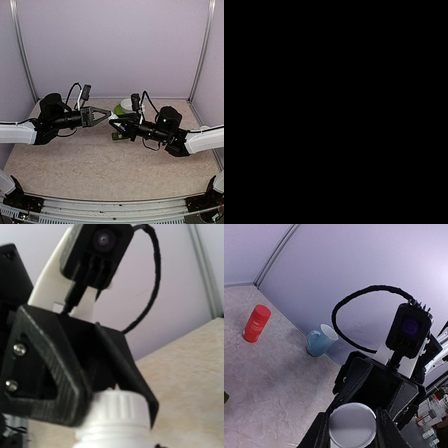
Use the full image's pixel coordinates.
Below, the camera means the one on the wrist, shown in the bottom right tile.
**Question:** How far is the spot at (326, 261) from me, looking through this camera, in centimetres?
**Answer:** around 67.3 cm

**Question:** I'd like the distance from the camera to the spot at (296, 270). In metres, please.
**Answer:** around 0.717 m

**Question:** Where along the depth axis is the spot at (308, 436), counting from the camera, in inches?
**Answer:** around 2.6 in

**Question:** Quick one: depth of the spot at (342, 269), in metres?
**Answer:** around 0.666 m

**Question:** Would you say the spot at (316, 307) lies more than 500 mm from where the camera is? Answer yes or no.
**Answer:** yes

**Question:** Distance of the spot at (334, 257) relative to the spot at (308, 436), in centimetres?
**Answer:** around 70.6 cm

